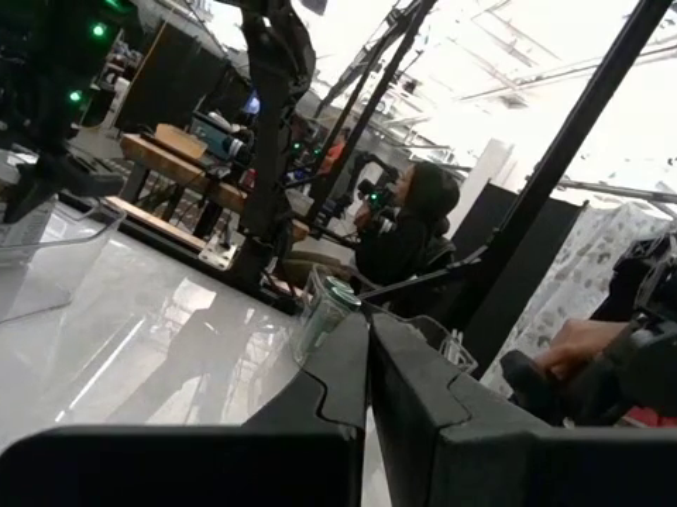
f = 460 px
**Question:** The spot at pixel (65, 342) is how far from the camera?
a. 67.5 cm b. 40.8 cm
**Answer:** b.

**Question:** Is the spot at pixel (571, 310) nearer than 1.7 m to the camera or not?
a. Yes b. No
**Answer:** b.

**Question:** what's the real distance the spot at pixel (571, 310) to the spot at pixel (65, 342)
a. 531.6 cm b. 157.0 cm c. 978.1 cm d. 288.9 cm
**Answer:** d.

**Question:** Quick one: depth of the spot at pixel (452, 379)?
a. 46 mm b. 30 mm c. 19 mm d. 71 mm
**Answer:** d.

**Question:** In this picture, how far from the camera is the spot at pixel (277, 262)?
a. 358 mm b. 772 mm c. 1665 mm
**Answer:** b.

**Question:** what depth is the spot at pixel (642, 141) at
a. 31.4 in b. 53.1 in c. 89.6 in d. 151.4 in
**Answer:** d.

